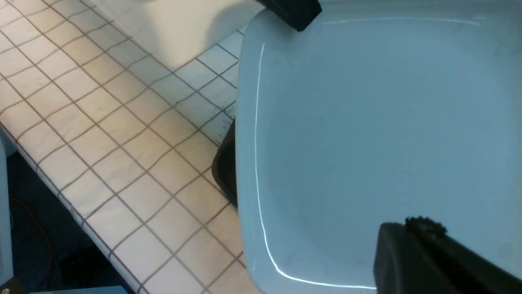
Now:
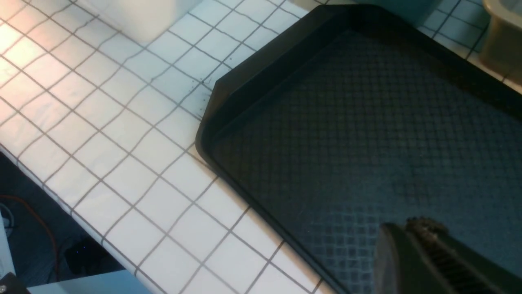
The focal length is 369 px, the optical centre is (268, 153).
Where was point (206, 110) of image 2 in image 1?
[225, 138]
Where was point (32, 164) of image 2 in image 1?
[50, 171]
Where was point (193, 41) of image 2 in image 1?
[219, 71]
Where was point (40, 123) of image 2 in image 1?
[63, 133]
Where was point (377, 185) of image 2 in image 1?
hidden
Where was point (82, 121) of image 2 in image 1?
[105, 135]
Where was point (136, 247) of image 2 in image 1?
[142, 265]
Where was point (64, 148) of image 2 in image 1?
[84, 159]
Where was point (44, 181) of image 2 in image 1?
[60, 189]
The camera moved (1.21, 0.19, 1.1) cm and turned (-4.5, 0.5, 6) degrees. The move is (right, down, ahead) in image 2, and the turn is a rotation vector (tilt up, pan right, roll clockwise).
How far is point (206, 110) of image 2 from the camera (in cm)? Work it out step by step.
Same point in image 1: (225, 138)
Lens distortion: small
Corrected for the turn = (225, 138) rotated by (4.5, -0.5, -6) degrees = (219, 114)
Shift in x = 219 - 206 = 13 px
Pixels from centre = 219 - 268 = -49 px
Depth = (focal length · move right - pixels from centre · move ahead) / shift = (369 · 1.21 - (-49) · 1.1) / 13 = (446.49 - (-53.9)) / 13 = 500.39 / 13 = 38.5 cm
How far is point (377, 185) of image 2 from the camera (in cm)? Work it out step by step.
Same point in image 1: hidden, so can't triangulate
Depth ≈ 37.5 cm
